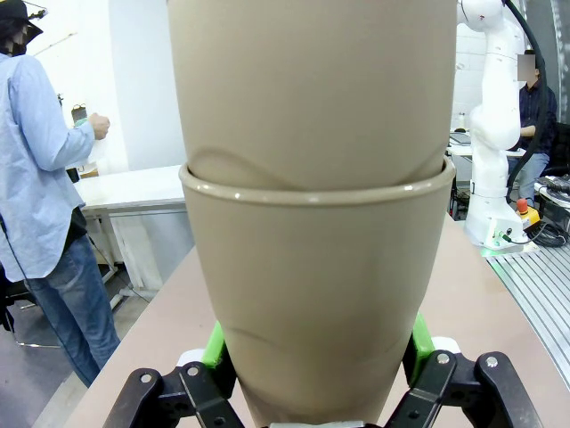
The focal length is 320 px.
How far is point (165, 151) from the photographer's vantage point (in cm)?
223.7

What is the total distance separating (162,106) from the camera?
7.129 feet

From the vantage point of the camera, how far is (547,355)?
28.9 centimetres

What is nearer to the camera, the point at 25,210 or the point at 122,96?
the point at 25,210

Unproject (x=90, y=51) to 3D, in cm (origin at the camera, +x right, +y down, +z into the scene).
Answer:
(-117.4, -100.8, 149.7)

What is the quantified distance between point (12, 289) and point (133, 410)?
2.358 m

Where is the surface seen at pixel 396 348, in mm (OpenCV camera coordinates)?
(34, 40, 90)

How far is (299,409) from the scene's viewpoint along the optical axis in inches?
3.73

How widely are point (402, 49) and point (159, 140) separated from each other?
2366 mm

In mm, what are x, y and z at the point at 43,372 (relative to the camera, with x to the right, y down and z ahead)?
(-1480, 930, 1399)

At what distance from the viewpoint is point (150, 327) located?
454 millimetres

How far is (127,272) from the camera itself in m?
2.576

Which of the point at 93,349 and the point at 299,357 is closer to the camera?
the point at 299,357

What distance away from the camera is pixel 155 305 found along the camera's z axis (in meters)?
0.511

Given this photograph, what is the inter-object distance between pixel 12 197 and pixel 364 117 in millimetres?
967

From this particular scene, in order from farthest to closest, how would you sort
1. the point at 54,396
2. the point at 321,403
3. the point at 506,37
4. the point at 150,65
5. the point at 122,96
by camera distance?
the point at 150,65 → the point at 122,96 → the point at 54,396 → the point at 506,37 → the point at 321,403

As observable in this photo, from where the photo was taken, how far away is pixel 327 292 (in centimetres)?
6.9

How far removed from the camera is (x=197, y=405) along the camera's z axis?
0.080 m

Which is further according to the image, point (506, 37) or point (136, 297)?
point (136, 297)

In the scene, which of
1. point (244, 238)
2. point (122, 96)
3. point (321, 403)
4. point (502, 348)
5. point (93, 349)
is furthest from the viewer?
point (122, 96)

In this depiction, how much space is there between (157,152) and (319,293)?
2302 mm

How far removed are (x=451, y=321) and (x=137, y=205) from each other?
117.3 centimetres

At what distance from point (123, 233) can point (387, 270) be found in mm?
2495
